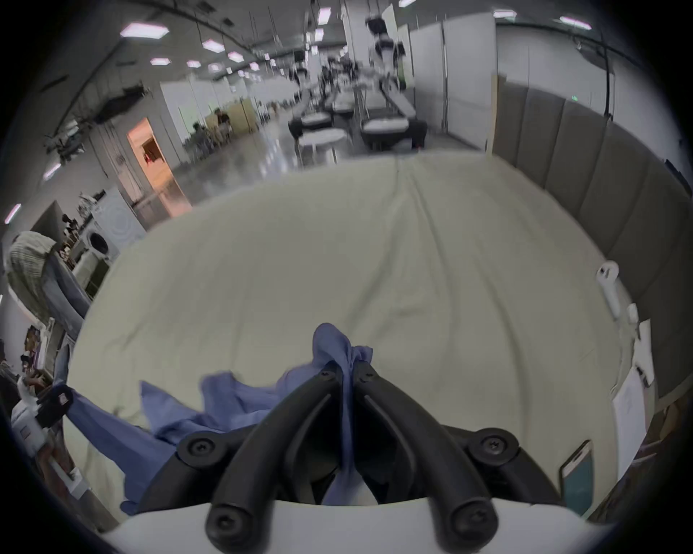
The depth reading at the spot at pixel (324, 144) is 1.026 m.
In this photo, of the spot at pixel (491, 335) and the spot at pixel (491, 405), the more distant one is the spot at pixel (491, 335).
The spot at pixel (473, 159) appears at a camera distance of 0.599 m.
